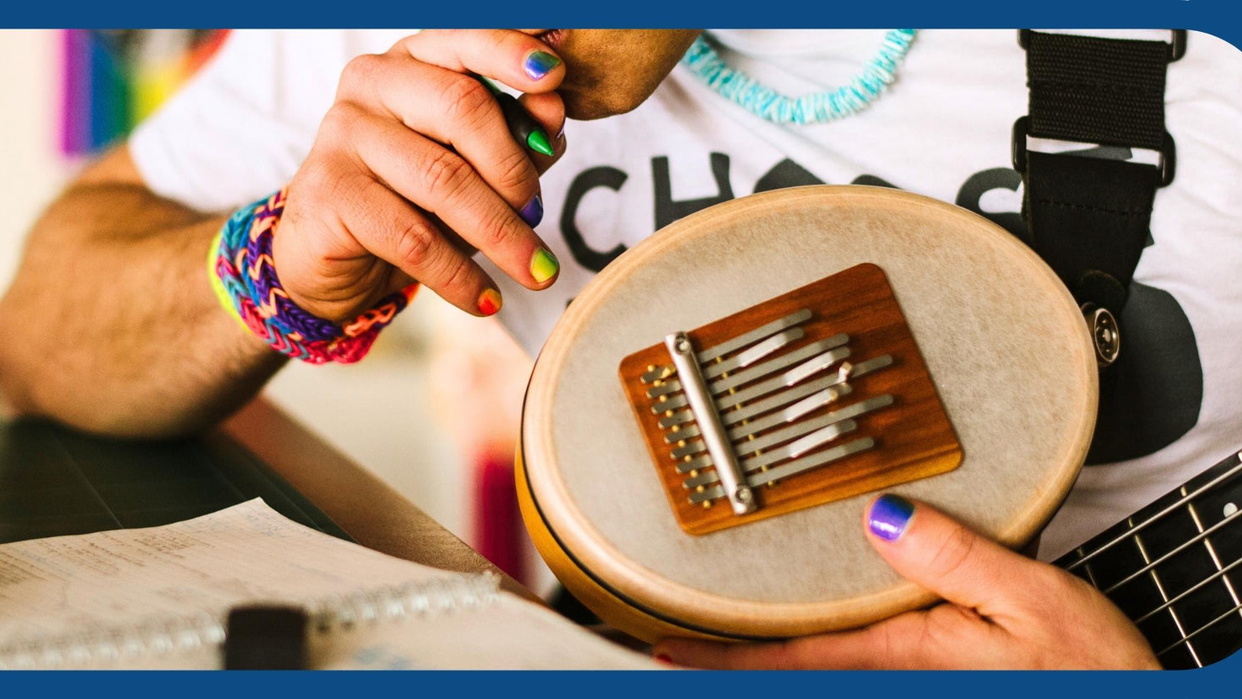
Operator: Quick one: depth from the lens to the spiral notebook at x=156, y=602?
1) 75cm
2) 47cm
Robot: 2) 47cm
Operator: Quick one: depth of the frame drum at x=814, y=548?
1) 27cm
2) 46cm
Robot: 2) 46cm
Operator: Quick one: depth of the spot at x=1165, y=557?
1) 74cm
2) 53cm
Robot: 2) 53cm
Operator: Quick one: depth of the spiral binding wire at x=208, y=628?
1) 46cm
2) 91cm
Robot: 1) 46cm
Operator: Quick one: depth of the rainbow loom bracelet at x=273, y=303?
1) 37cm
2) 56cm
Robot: 2) 56cm
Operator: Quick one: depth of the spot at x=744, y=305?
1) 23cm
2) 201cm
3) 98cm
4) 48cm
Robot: 4) 48cm
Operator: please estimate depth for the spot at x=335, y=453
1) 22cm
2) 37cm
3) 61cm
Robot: 3) 61cm
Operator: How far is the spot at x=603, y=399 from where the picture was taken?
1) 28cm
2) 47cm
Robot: 2) 47cm
